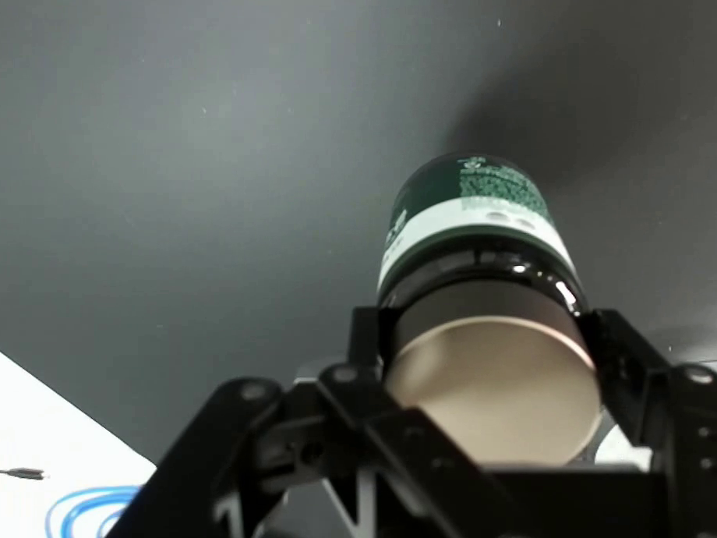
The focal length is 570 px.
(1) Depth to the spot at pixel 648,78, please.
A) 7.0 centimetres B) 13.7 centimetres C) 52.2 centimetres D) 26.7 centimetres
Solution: D) 26.7 centimetres
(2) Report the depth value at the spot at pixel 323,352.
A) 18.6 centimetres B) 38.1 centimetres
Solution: B) 38.1 centimetres
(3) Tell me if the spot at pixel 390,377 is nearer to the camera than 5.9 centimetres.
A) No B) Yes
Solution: A) No
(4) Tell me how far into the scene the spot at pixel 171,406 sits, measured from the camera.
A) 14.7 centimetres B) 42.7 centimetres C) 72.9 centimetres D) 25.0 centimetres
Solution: B) 42.7 centimetres
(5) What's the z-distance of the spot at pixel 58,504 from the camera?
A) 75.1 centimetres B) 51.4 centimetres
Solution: B) 51.4 centimetres
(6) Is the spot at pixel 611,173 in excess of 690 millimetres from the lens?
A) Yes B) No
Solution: B) No
